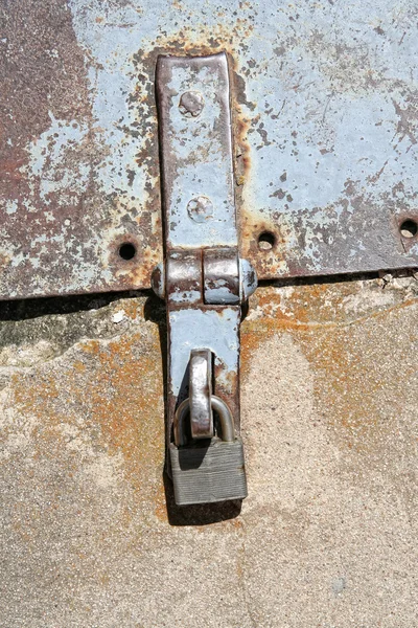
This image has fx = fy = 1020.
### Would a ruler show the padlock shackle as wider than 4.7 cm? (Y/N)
N

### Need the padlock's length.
about 5.9 cm

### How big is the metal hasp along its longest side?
about 24.8 cm

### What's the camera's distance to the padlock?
about 56.7 cm

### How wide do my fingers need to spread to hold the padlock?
about 4.0 cm

